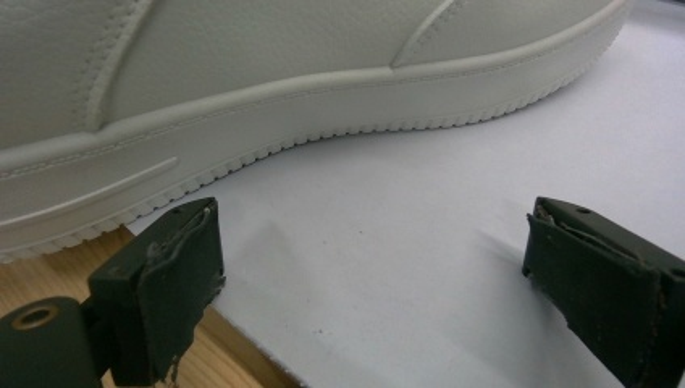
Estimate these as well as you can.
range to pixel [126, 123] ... 0.097 m
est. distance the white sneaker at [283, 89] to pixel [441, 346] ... 0.085 m
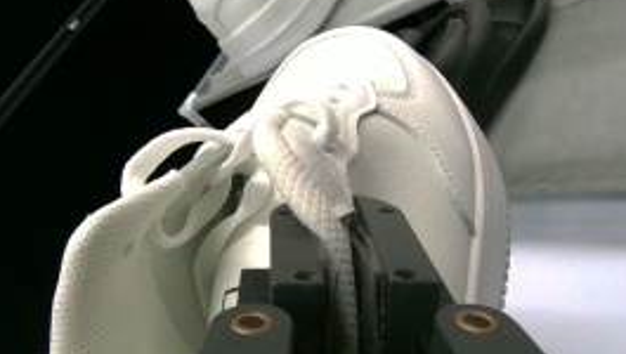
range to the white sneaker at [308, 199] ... 0.100 m
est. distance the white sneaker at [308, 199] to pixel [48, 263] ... 1.295 m
